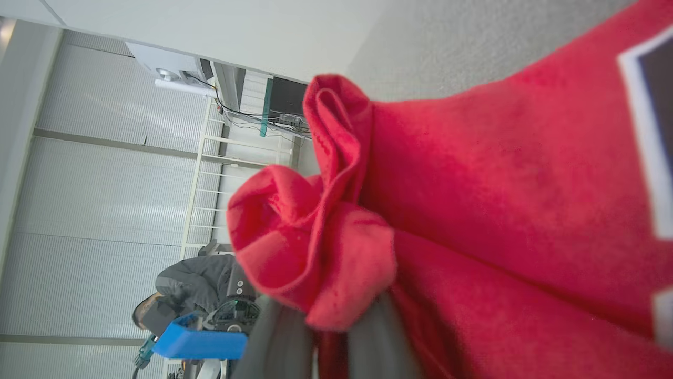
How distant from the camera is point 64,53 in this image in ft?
6.160

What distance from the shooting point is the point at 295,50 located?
962 millimetres

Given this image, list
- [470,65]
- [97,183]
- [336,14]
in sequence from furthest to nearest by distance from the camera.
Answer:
[97,183] > [336,14] > [470,65]

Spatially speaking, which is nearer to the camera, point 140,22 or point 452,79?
point 452,79

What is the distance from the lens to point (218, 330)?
21.0 centimetres

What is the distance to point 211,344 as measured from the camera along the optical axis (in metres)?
0.200

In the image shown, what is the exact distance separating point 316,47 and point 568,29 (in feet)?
3.085

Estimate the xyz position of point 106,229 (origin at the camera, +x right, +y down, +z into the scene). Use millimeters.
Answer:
(-1899, 346, 2092)

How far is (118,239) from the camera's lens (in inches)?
83.78

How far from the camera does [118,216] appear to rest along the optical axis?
2106 mm

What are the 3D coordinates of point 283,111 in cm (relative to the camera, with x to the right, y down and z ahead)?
(-44.3, -66.3, 223.2)

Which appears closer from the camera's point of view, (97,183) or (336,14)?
(336,14)

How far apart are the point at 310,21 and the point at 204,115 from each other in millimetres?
1871

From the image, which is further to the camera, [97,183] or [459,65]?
[97,183]

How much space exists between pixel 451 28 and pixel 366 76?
228 mm

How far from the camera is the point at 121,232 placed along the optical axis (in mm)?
2119

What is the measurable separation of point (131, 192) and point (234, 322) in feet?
8.156

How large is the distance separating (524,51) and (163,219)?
2611 millimetres

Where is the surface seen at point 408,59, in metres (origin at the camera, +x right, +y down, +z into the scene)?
(0.083, -0.145, 0.289)

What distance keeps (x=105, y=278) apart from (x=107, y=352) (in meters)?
0.624

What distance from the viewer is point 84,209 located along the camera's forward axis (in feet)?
6.655

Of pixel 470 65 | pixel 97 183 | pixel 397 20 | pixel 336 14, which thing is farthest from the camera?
pixel 97 183

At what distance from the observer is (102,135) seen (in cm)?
212.6
